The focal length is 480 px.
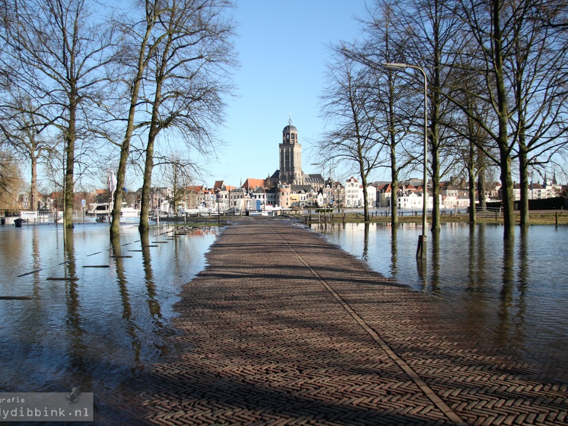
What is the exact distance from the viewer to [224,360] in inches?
208

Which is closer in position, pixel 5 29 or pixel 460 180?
pixel 5 29

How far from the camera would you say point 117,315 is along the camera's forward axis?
7.49m

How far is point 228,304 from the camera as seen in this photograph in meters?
8.27

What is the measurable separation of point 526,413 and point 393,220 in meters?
28.9

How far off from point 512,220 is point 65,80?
708 inches

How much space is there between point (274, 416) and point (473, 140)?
60.5ft

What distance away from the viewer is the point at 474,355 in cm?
545

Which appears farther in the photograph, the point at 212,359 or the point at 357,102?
the point at 357,102

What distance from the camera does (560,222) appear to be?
117ft

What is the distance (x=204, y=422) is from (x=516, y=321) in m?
5.09

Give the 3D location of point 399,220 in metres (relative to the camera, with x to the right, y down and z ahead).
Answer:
(10.27, 0.69, 42.44)

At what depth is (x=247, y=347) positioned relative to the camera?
5751mm

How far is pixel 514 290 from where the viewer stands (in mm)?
9450

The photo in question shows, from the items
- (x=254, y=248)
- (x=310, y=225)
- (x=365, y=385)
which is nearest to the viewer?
(x=365, y=385)

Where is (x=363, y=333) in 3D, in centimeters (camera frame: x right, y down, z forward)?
(107, 161, 637)

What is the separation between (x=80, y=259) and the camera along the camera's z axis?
585 inches

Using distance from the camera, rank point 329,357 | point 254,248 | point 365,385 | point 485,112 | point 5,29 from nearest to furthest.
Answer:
1. point 365,385
2. point 329,357
3. point 5,29
4. point 254,248
5. point 485,112

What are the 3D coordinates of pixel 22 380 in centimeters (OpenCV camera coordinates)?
(-260, 166, 468)

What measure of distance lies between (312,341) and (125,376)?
2.30m

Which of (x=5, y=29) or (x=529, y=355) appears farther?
(x=5, y=29)

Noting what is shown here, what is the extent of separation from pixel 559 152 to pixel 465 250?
8.66m

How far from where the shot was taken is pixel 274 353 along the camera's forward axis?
5530 mm
